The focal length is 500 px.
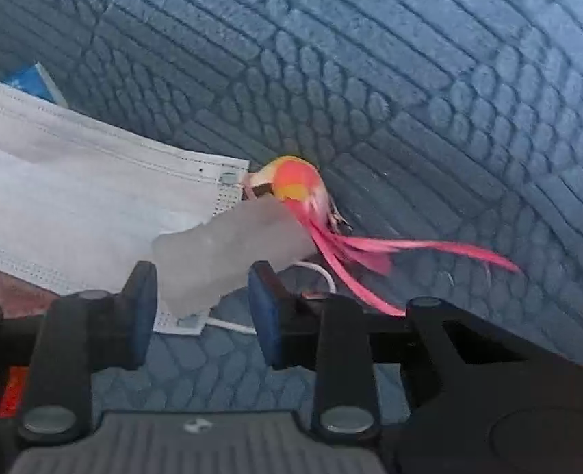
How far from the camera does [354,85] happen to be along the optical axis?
0.19 metres

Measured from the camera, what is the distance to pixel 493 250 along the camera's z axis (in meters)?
0.20

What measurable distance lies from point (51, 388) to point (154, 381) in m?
0.14

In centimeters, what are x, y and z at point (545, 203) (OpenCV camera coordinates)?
(10.7, -1.0, 19.4)

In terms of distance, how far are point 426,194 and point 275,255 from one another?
71mm

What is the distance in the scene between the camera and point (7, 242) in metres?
0.20

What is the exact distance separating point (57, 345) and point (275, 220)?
14.4 cm

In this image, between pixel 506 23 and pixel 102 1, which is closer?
pixel 506 23

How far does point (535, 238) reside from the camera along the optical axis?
20.0cm

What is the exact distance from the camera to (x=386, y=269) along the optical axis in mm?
209

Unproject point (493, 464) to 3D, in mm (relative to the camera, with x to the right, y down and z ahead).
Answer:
(25, 28, 54)

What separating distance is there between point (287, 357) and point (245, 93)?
0.14 m

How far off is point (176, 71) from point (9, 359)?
164 mm

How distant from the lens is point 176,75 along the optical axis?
8.35 inches

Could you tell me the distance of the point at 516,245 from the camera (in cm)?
20.2

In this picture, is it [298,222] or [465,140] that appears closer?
[465,140]

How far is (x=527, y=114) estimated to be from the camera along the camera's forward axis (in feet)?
0.55

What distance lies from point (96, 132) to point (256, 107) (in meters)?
0.08

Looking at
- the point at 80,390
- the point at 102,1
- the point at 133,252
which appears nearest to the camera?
the point at 80,390

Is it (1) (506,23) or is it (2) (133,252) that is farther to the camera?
(2) (133,252)

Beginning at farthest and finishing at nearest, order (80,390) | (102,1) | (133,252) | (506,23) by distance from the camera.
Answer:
(133,252) > (102,1) > (506,23) > (80,390)

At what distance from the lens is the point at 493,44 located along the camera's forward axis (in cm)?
15.2

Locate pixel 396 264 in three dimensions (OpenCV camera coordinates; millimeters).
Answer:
(44, 12, 209)
